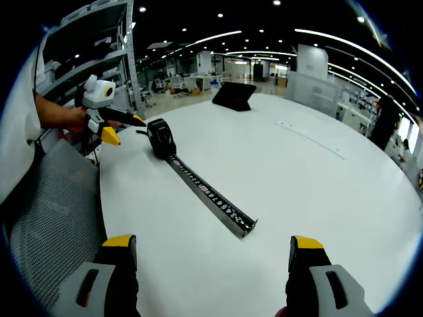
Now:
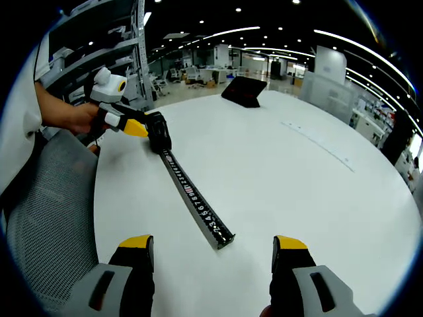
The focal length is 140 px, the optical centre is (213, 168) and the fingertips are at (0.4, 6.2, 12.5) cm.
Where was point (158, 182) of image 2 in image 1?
[169, 184]
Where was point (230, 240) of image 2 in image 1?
[252, 227]
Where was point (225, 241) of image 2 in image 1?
[248, 228]
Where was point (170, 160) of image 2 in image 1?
[178, 164]
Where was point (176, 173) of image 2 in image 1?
[188, 175]
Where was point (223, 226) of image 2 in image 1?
[244, 216]
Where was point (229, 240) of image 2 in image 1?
[251, 226]
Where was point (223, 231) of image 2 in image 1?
[245, 220]
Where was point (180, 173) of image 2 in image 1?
[191, 174]
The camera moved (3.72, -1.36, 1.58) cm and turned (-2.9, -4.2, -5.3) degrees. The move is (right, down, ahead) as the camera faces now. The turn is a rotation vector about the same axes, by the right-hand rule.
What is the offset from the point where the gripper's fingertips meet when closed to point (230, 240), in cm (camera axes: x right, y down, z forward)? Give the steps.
Same point in image 1: (252, 227)
Lens distortion: too large to triangulate
Depth by eye ≈ 15.5 cm
Right of the camera ≈ 2.1 cm
Down from the camera ≈ 8.9 cm
From the fingertips = (right, down, depth) - fingertips = (2.1, 8.9, 15.5) - (0.4, 6.2, 12.5) = (1.7, 2.7, 3.0) cm
Between the fingers? no
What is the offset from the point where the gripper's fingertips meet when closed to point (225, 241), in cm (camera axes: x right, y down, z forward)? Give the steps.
Same point in image 1: (248, 228)
Lens distortion: too large to triangulate
Depth by eye ≈ 15.1 cm
Right of the camera ≈ 1.4 cm
Down from the camera ≈ 8.8 cm
From the fingertips = (right, down, depth) - fingertips = (1.4, 8.8, 15.1) - (0.4, 6.2, 12.5) = (1.0, 2.6, 2.6) cm
Between the fingers? no
